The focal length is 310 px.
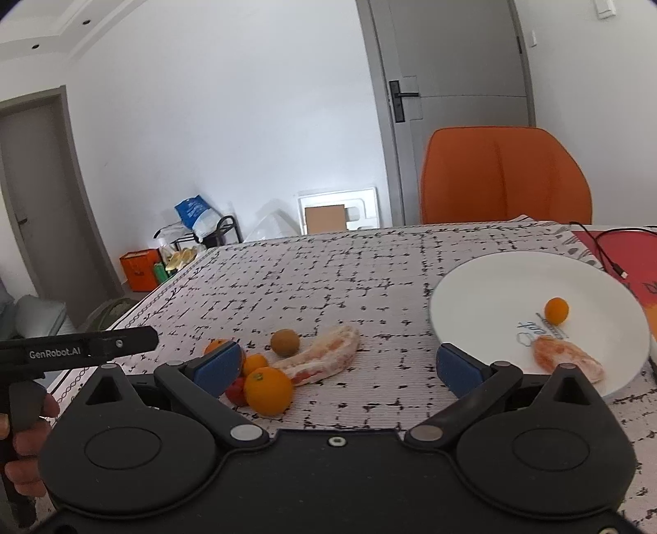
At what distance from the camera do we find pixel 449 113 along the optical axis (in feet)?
4.551

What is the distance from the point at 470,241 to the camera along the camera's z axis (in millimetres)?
408

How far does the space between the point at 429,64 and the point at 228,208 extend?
1.522 meters

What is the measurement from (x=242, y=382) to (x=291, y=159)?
166.2 cm

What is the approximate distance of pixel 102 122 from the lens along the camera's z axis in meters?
1.737

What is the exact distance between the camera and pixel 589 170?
86.6cm

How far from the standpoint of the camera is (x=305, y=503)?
38 millimetres

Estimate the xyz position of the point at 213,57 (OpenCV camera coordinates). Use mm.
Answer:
(-771, -1329, 1442)

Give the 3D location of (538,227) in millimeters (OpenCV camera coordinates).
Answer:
(325, -72, 416)

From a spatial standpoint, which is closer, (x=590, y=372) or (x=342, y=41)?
(x=590, y=372)

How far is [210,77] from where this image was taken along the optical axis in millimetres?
1515

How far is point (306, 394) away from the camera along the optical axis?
0.760ft

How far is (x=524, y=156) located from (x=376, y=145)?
1.036 meters

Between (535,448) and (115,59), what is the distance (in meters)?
2.834

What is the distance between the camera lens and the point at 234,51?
141.0 cm

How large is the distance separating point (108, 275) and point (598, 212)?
3391mm

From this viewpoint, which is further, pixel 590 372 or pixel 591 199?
pixel 591 199

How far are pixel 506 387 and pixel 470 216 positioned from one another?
2.204 feet

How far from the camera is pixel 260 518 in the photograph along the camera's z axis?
0.035 meters

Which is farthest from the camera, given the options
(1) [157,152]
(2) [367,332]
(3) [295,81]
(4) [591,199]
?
(1) [157,152]

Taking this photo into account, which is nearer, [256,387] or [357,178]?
[256,387]

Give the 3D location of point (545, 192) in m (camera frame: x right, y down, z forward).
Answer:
(0.530, -0.203, 0.635)

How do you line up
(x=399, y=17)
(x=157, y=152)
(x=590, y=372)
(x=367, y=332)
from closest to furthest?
(x=590, y=372) < (x=367, y=332) < (x=399, y=17) < (x=157, y=152)
